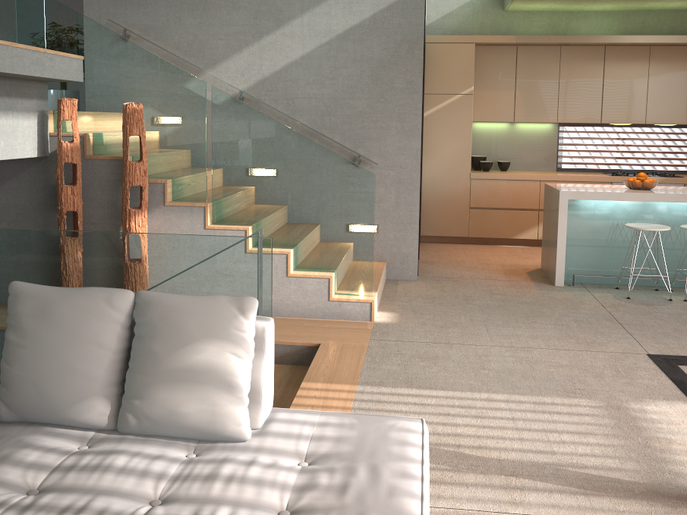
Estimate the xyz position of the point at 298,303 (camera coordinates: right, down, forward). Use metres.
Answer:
(-0.34, 0.34, 5.18)

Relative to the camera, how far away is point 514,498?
2801 millimetres

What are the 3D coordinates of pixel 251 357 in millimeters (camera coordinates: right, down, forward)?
(-324, 350, 2414)

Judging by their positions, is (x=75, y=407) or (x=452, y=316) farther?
(x=452, y=316)

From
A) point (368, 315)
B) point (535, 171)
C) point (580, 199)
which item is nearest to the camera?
point (368, 315)

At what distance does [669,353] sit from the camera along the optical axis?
452 centimetres

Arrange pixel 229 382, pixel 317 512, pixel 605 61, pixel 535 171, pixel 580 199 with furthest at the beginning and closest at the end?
pixel 535 171 > pixel 605 61 > pixel 580 199 > pixel 229 382 > pixel 317 512

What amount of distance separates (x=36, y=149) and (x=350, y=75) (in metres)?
2.79

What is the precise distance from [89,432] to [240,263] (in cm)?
94

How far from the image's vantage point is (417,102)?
6.14 m

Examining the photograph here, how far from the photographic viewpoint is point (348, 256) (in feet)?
16.9

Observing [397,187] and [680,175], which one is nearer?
[397,187]

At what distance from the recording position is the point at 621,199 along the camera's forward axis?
609cm

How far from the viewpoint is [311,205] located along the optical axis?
16.8ft

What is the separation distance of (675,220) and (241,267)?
4796mm

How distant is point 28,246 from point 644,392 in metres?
3.36

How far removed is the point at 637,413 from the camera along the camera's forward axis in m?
3.60

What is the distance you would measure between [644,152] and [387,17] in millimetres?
4464

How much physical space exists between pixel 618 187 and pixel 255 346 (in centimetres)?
512

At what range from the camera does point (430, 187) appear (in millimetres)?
8306

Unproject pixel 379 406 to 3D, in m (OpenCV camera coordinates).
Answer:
(0.19, 0.78, 3.65)

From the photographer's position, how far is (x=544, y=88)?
812 cm
